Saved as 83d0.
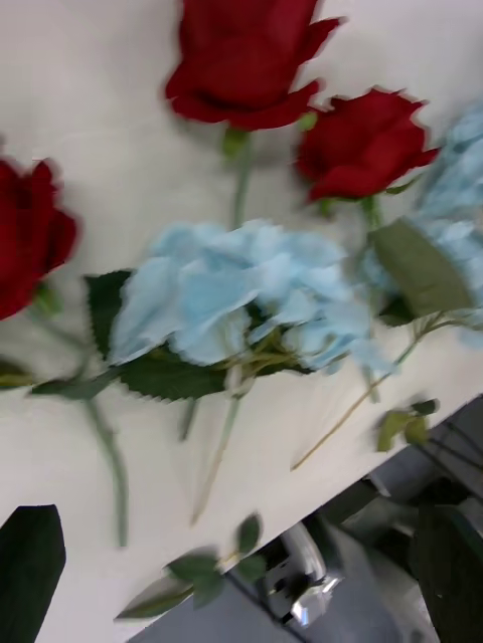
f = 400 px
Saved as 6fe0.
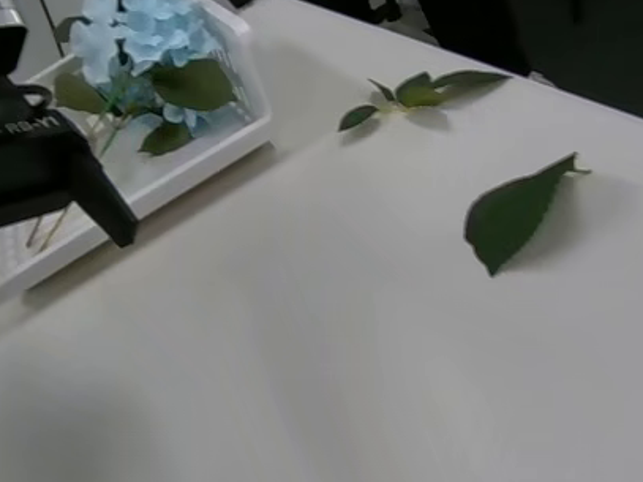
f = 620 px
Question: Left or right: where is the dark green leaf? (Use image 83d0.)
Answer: right

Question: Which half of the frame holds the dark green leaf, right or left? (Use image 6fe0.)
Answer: left

